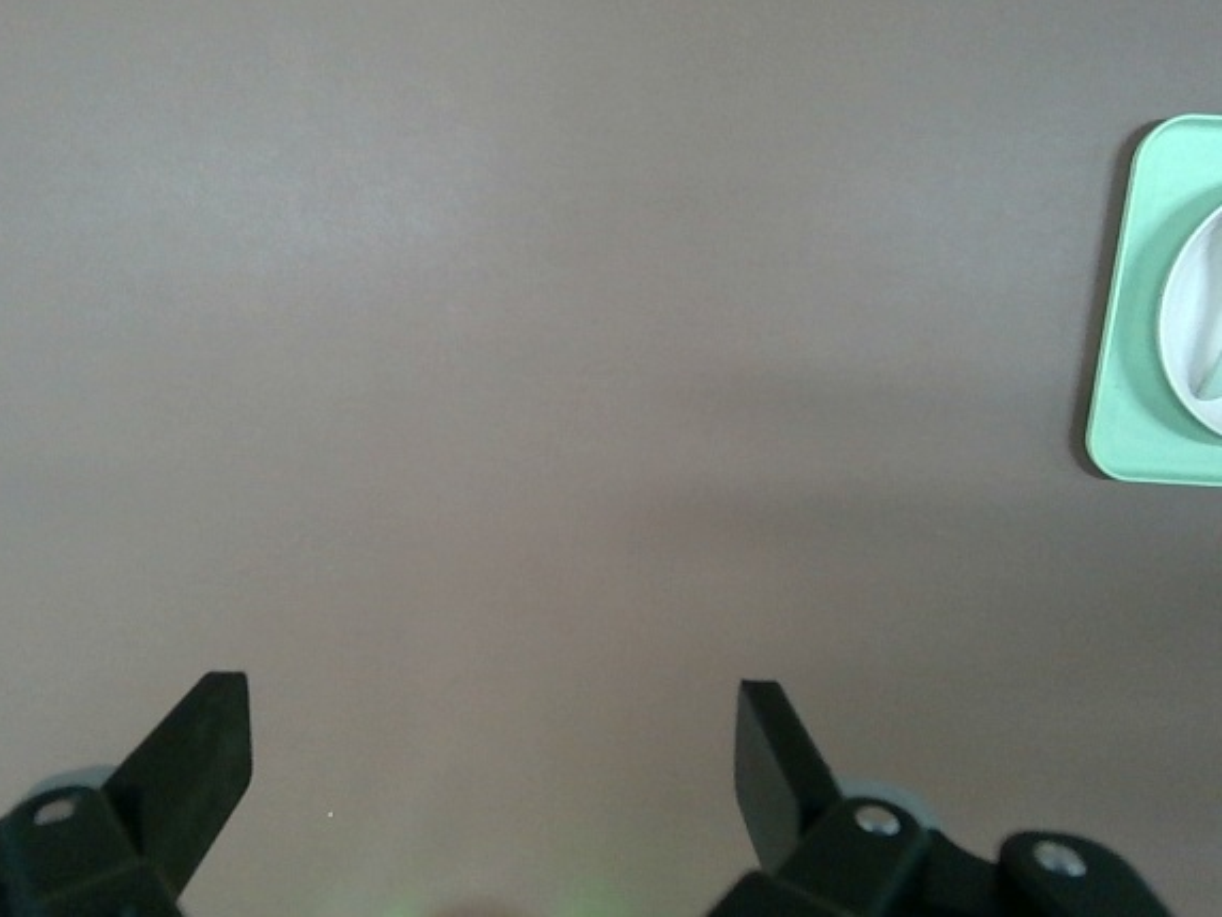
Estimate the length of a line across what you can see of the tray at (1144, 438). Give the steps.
Real size ≈ 25.9 cm
Edges: (1153, 129), (1153, 480)
Size in pixels = 480 - 129 = 351 px
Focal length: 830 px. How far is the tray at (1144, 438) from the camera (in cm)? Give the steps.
Depth = focal length * real size / size in pixels = 830 * 25.9 / 351 = 61.2 cm
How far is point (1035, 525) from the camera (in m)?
0.637
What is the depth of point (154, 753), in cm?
12.2
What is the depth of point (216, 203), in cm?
61.1
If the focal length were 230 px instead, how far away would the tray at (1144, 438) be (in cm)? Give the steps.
Depth = focal length * real size / size in pixels = 230 * 25.9 / 351 = 17.0 cm
